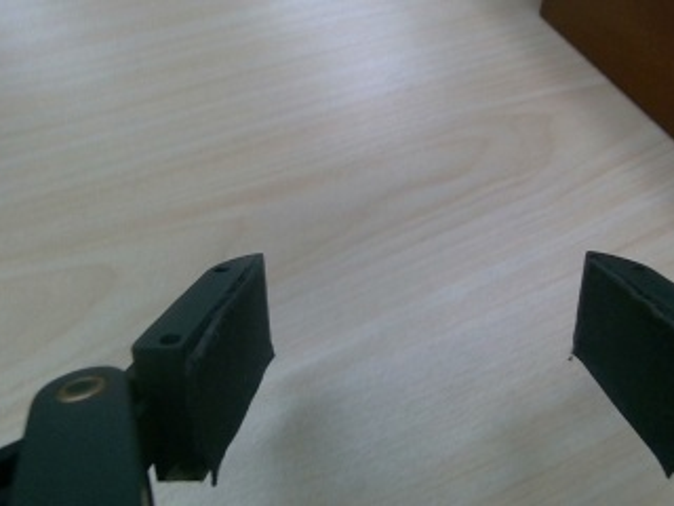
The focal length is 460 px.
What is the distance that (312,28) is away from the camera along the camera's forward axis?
21.6cm

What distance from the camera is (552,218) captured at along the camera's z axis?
150mm

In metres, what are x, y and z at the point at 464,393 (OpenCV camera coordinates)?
(0.035, 0.039, 0.123)

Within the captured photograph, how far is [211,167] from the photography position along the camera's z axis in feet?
0.57

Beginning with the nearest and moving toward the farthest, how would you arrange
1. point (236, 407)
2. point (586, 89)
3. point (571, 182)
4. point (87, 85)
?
point (236, 407) → point (571, 182) → point (586, 89) → point (87, 85)

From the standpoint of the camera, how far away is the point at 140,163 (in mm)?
177

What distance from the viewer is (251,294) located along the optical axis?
8.9cm

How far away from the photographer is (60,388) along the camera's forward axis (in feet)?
0.22

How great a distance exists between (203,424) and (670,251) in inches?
5.88

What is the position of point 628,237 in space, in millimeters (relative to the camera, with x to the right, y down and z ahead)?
(98, -5, 144)

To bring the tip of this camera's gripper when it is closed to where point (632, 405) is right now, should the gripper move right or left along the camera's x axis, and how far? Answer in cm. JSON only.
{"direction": "right", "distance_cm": 3.0}

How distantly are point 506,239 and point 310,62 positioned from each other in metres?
0.12

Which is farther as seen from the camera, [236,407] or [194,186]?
[194,186]

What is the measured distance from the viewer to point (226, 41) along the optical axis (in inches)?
8.46

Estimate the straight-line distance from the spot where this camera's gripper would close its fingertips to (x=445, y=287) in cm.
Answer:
3.2

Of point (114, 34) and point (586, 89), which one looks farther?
point (114, 34)

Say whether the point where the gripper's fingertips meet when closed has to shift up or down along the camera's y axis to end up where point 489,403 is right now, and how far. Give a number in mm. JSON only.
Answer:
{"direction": "down", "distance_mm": 34}

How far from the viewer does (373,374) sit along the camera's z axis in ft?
0.42

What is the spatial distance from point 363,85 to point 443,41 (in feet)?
0.16

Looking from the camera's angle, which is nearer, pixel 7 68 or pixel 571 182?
pixel 571 182

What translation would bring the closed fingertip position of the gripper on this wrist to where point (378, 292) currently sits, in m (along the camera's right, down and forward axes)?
(-0.007, 0.005, 0.030)

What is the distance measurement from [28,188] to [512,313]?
17.4cm

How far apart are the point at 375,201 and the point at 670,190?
0.11 metres

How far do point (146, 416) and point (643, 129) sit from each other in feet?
0.63

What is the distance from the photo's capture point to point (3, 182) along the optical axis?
17.7cm

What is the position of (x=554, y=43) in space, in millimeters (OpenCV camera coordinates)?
(100, -96, 200)

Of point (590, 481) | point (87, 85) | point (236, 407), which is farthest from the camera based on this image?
point (87, 85)
